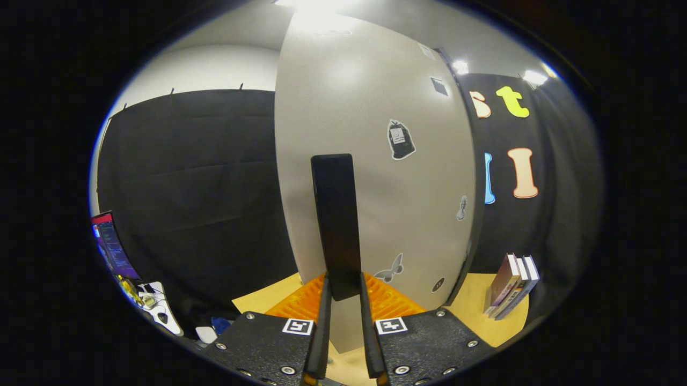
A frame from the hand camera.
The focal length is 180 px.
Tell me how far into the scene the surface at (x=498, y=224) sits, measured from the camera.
~0.653 m

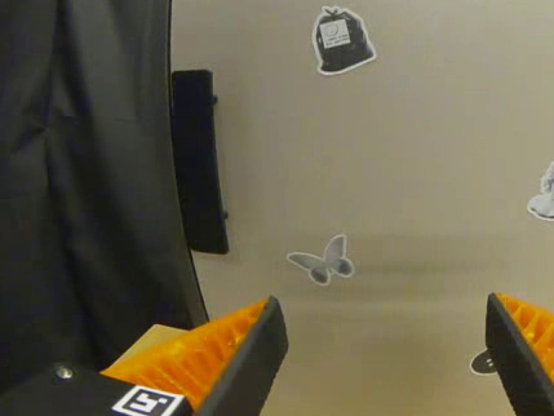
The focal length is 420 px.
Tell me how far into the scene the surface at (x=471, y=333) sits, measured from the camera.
~0.317 m

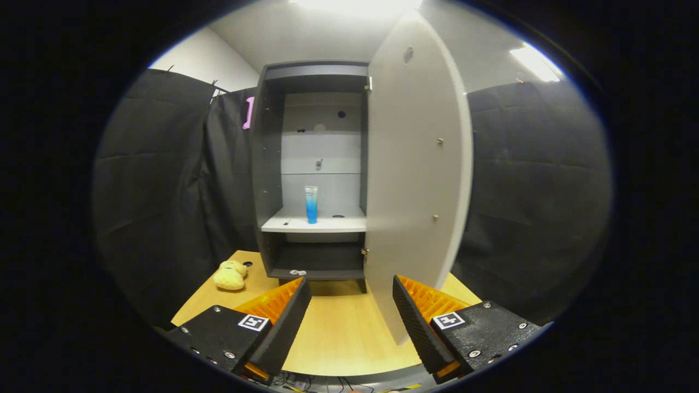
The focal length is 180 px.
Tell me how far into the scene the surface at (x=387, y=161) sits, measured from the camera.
~0.357 m

